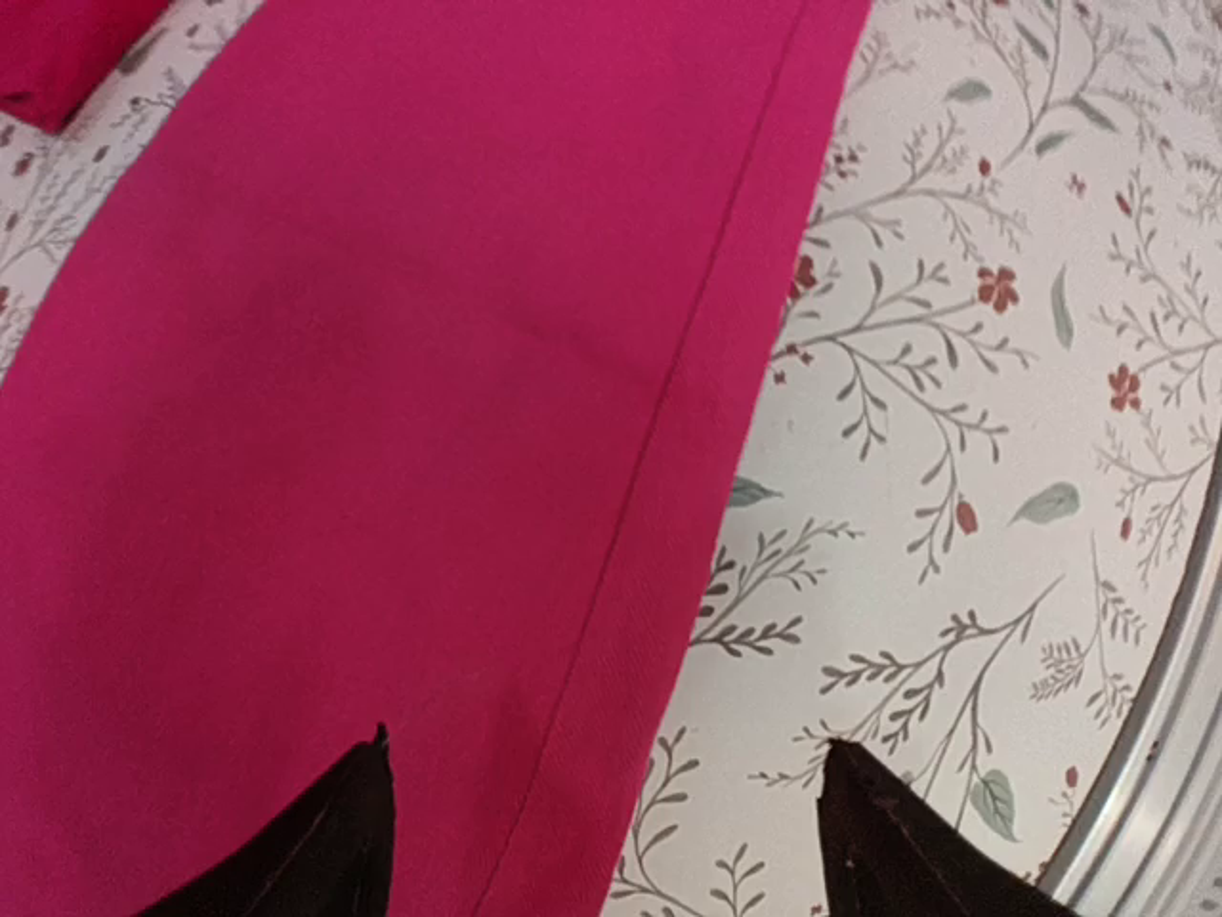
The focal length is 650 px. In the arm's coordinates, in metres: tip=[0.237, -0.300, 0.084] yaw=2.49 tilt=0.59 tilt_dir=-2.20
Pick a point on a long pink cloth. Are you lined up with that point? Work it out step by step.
Long pink cloth: pixel (379, 392)
Going straight down, the gripper lands at: (612, 683)
Error right in the image: about -0.065 m
Error up in the image: about 0.079 m
Image right, in the arm's axes = (cos(yaw), sin(yaw)) = (cos(2.49), sin(2.49)) = (-0.795, 0.606)
Image up, in the arm's axes = (-sin(yaw), cos(yaw)) = (-0.606, -0.795)
Move = error right * image right + error up * image up = -0.065 * (-0.795, 0.606) + 0.079 * (-0.606, -0.795) = (0.004, -0.102) m
Target = tip + move = (0.237, -0.300) + (0.004, -0.102) = (0.241, -0.402) m
Distance to move = sqrt(0.004^2 + (-0.102)^2) = 0.102 m
Lined up (within 0.02 m)? 0.102 >= 0.02, so no
